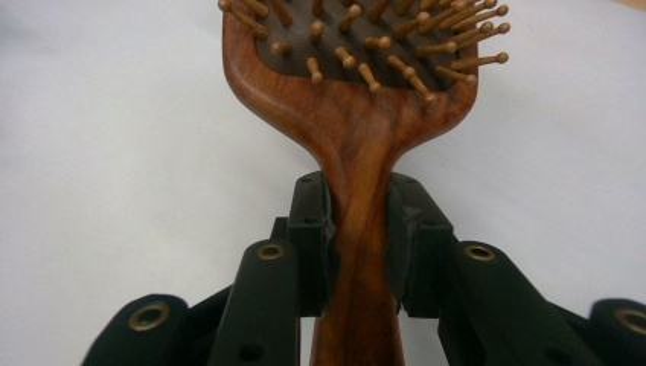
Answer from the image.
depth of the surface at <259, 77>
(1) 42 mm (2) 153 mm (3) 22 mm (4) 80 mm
4
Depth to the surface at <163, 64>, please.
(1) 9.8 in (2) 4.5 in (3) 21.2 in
1
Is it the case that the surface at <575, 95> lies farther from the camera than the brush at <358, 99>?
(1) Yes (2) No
1
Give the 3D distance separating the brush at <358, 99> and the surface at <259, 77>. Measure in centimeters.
2.5 cm.
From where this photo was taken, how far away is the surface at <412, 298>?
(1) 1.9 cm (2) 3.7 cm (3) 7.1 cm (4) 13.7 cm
3
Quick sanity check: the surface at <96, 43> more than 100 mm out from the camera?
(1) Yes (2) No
1
